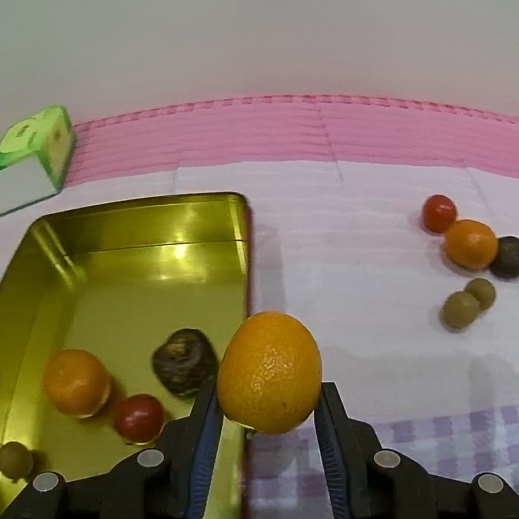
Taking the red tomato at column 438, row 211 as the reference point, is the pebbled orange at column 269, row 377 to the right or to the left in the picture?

left

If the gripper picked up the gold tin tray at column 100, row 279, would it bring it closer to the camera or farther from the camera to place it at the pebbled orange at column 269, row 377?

closer

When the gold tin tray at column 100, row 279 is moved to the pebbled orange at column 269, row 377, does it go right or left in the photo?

right

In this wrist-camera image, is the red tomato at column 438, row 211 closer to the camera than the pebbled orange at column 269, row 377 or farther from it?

farther

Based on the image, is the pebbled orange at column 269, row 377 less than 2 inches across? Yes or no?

yes

